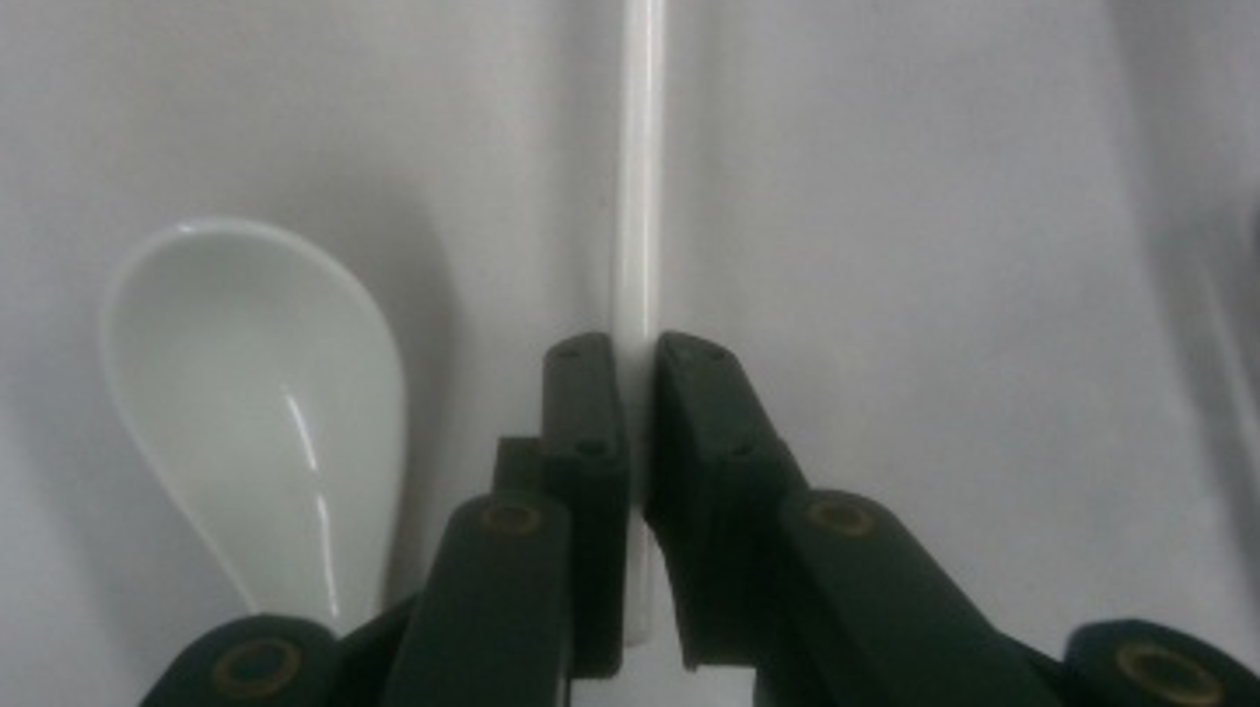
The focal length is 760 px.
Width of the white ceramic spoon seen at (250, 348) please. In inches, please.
2.2 in
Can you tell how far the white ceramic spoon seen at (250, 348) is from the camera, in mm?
111 mm
